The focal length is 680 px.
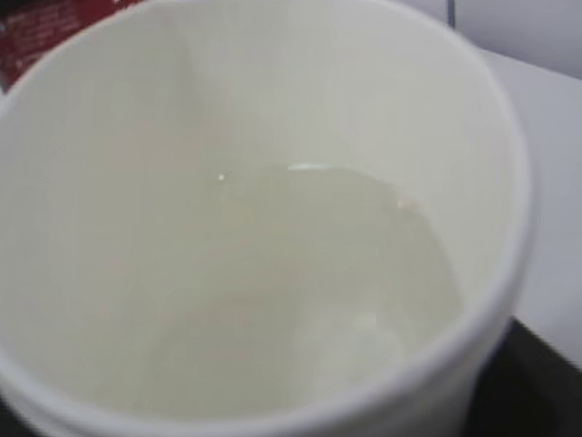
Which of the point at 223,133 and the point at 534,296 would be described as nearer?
the point at 223,133

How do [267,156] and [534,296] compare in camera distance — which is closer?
[267,156]

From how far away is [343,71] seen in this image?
11.1 centimetres

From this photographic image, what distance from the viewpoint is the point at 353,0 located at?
10.2cm

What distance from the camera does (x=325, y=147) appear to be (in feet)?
0.406

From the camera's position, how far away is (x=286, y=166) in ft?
0.424

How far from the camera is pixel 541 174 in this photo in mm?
305

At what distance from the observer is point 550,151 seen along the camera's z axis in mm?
316

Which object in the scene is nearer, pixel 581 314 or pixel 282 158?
pixel 282 158

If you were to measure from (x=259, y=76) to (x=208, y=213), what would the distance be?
3.1 cm

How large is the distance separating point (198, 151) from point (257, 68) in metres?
0.020

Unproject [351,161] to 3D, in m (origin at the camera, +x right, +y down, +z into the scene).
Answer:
(0.011, -0.010, 0.123)

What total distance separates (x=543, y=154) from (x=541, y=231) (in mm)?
54

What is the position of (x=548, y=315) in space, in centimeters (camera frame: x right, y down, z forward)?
(9.1, 3.4, 24.5)

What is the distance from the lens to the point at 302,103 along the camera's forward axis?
119 millimetres

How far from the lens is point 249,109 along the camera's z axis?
0.401ft

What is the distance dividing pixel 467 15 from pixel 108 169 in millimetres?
358
